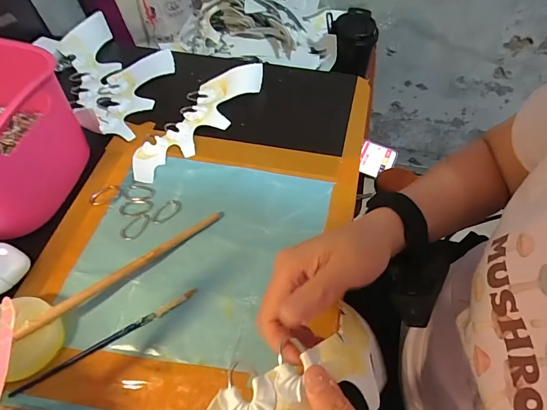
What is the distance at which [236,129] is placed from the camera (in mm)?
516

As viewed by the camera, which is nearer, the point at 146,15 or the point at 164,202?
the point at 164,202

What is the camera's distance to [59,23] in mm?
781

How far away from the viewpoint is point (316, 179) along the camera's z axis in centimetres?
45.4

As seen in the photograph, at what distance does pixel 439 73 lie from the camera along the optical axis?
987mm

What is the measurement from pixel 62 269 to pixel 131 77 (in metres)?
0.30

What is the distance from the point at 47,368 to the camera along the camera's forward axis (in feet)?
1.15

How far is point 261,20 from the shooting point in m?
0.70

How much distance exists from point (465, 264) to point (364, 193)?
0.32m

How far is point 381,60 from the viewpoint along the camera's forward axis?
101.9cm

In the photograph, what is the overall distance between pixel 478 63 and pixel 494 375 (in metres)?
0.90

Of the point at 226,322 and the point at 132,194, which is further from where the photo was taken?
the point at 132,194

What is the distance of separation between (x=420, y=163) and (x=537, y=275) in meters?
1.07

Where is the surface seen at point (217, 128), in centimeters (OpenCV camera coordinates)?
(-7.4, -10.4, 50.9)

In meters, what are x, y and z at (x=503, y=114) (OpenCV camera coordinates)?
(0.645, -0.254, 0.978)

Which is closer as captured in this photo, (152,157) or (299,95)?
(152,157)

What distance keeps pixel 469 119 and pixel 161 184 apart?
97.2 centimetres

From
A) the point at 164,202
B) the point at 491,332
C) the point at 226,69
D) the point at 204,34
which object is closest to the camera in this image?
the point at 491,332

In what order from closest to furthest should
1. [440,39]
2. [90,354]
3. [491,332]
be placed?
[491,332] < [90,354] < [440,39]

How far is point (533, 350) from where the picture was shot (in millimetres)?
221

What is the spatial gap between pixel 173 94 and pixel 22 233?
0.862 feet

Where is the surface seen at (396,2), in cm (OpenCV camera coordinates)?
(29.2, -48.0, 84.8)

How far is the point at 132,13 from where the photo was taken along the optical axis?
2.595 ft
